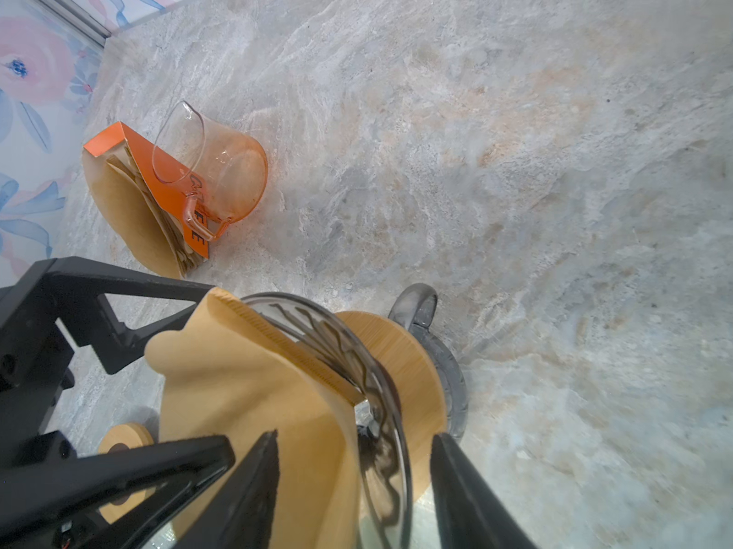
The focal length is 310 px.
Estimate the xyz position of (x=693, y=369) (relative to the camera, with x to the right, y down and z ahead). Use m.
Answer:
(0.203, 0.055, 0.200)

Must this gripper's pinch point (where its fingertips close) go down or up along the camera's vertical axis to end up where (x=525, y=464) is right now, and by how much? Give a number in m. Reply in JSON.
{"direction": "down", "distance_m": 0.076}

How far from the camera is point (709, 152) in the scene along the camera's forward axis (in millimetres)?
215

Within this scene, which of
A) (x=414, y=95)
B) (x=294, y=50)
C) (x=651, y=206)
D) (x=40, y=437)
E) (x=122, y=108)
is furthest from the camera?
(x=122, y=108)

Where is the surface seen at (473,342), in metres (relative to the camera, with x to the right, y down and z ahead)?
(0.084, 0.052, 0.250)

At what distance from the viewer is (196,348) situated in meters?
0.112

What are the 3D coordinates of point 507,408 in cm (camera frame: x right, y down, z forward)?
(10.4, 9.4, 23.4)

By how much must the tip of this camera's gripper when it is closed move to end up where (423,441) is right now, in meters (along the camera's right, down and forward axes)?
(0.032, 0.024, 0.054)

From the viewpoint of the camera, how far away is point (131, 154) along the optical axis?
30.2cm

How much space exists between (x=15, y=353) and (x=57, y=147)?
28.55 inches

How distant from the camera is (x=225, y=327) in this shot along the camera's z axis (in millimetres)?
111

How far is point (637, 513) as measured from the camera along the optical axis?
19.8 centimetres

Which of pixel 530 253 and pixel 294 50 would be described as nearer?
pixel 530 253

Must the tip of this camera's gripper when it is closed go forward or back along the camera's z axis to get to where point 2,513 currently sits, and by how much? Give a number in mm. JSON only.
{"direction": "back", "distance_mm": 21}

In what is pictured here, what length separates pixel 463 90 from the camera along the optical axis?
288 mm

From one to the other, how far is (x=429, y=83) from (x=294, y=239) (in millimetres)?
200

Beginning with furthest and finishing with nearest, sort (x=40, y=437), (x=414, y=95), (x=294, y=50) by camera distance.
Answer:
(x=294, y=50), (x=414, y=95), (x=40, y=437)

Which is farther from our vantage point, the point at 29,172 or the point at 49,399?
the point at 29,172

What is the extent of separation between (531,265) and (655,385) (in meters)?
0.101

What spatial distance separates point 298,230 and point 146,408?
0.289 m

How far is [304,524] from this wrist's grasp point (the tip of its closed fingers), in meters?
0.037

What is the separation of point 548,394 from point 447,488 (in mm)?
184

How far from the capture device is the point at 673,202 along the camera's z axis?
8.57 inches

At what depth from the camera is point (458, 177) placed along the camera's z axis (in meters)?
0.277

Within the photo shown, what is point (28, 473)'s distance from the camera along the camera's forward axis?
0.080m

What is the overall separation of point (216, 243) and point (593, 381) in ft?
1.304

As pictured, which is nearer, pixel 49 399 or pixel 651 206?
pixel 49 399
